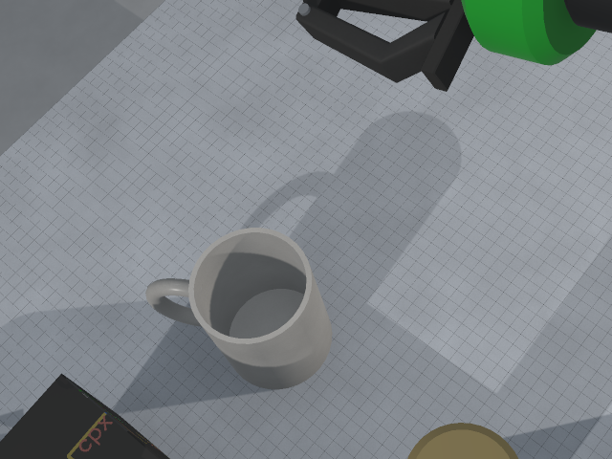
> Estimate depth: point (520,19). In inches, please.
Roughly 11.3 in
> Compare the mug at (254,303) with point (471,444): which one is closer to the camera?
Point (471,444)
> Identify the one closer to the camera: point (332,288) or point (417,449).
Point (417,449)
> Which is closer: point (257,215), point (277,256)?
Point (277,256)
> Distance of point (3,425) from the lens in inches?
Roughly 22.3 in
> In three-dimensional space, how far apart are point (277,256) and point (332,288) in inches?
Roughly 2.5 in
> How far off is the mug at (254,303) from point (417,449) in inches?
Roughly 8.1 in
